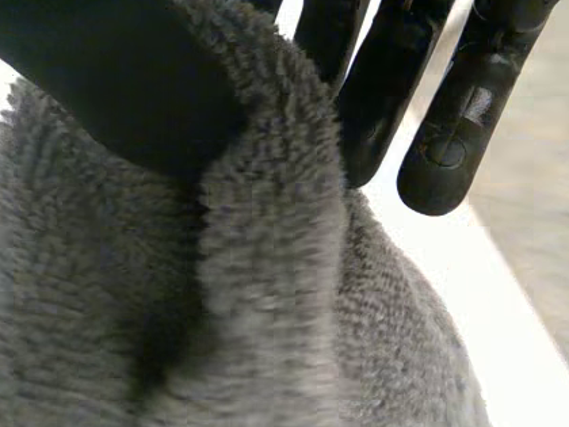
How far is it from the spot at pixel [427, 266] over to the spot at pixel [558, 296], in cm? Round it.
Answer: roughly 25 cm
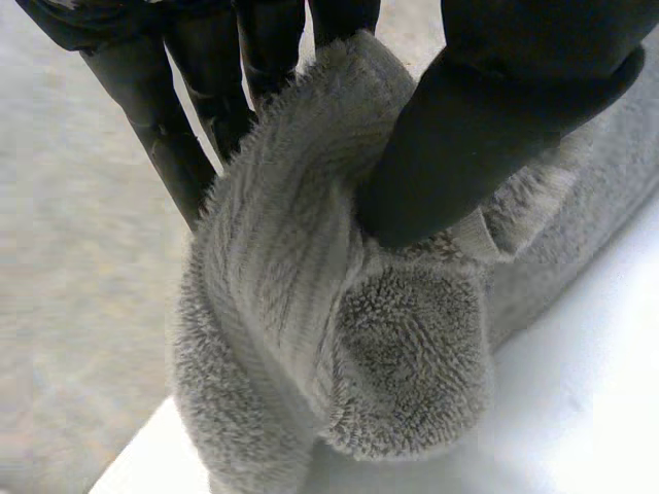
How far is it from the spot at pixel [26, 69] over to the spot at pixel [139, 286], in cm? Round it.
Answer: roughly 31 cm
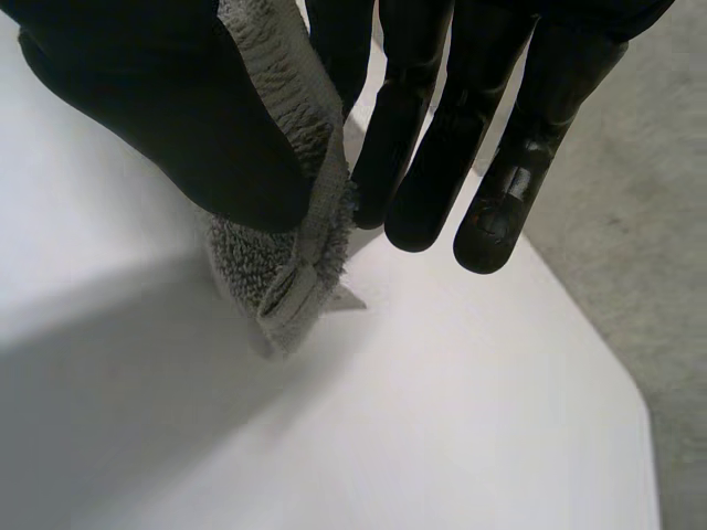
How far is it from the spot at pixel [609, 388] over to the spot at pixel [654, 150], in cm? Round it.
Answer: roughly 31 cm
